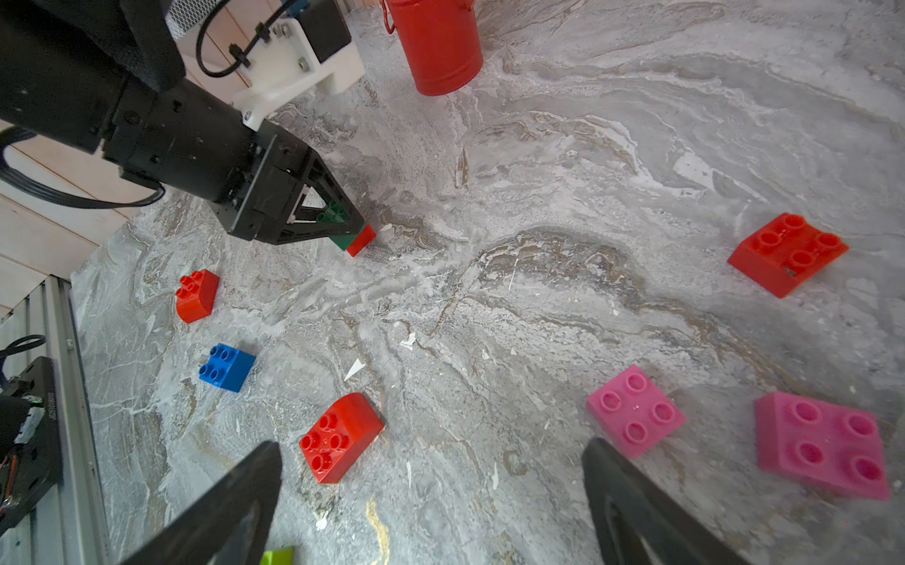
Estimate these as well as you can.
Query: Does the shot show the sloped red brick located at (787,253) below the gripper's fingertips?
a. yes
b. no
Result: b
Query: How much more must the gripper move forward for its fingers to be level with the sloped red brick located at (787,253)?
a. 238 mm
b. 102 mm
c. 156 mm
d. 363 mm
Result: b
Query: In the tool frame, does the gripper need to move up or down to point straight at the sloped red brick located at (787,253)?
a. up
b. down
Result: a
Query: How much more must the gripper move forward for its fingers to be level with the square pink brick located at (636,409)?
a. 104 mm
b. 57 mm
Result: b
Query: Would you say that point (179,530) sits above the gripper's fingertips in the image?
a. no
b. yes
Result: a
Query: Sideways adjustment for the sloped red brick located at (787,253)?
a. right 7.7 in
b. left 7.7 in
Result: a
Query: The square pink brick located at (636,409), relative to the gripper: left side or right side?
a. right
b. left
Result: a
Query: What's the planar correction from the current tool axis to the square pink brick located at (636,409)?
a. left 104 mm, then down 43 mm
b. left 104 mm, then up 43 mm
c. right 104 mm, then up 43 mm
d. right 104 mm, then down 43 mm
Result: d
